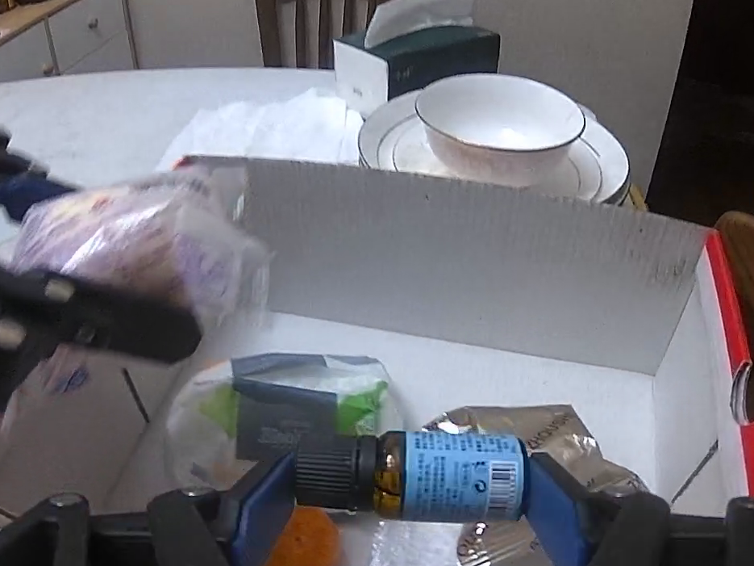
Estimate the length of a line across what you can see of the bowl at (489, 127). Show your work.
Physical size ≈ 10.6 cm
Opposite edges: (419, 117), (576, 140)
Size in pixels = √((576 - 419)² + (140 - 117)²) = 159 px
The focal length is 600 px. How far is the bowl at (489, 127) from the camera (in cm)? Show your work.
Distance from the camera = focal length × physical size / size in pixels = 600 × 10.6 / 159 = 40.0 cm
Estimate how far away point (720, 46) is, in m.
2.39
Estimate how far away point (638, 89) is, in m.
1.20
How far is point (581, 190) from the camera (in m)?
0.40
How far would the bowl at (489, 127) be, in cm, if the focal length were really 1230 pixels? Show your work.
Distance from the camera = focal length × physical size / size in pixels = 1230 × 10.6 / 159 = 82.0 cm
